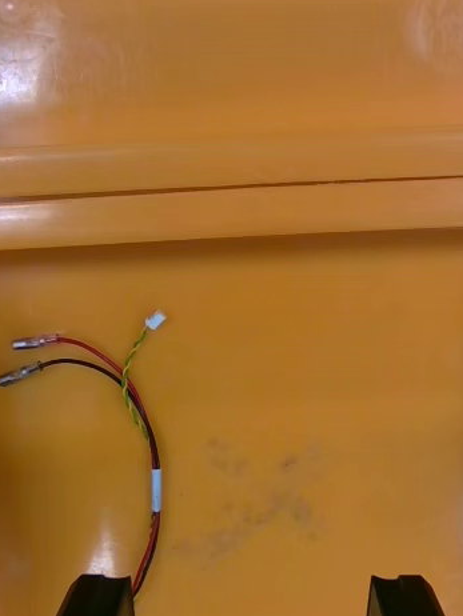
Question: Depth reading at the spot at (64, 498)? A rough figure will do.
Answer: Approx. 27 centimeters

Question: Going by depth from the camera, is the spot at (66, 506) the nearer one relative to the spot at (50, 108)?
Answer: No

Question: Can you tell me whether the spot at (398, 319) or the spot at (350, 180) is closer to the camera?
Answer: The spot at (350, 180)

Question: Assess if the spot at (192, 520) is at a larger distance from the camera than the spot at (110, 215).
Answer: Yes

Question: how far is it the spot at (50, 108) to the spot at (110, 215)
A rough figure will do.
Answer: Approx. 9 centimeters

